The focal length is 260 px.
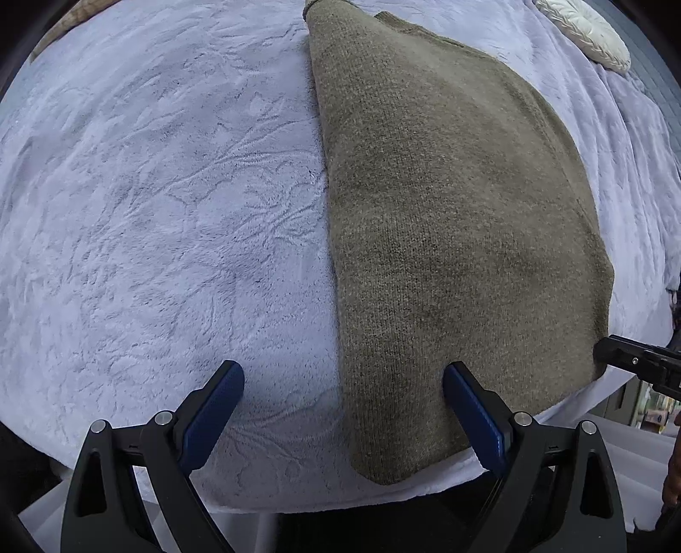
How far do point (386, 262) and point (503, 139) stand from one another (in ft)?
0.35

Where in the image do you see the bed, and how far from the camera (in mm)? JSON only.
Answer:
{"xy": [149, 212], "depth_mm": 113}

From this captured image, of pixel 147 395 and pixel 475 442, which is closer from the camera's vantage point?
pixel 475 442

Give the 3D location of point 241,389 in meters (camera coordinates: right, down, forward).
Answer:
(-0.045, 0.046, 0.107)

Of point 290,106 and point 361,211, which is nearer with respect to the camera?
point 361,211

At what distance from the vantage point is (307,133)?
130 mm

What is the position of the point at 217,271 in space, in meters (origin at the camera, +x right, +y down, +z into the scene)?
(-0.060, -0.008, 0.117)

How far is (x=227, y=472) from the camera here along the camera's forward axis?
104mm

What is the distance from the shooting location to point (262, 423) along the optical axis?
11.2cm

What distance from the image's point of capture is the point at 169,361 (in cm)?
10.7

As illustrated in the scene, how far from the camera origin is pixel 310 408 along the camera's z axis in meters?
0.12

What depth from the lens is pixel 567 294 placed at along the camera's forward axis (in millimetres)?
120

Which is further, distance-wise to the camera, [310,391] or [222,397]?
[310,391]

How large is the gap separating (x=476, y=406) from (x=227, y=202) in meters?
0.14

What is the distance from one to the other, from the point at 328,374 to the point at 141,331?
0.328 ft

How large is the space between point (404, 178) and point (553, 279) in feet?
0.36

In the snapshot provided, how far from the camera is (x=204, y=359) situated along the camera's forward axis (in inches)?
4.38

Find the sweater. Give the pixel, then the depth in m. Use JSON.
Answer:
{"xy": [447, 234], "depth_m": 0.088}

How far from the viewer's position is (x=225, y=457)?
105 millimetres
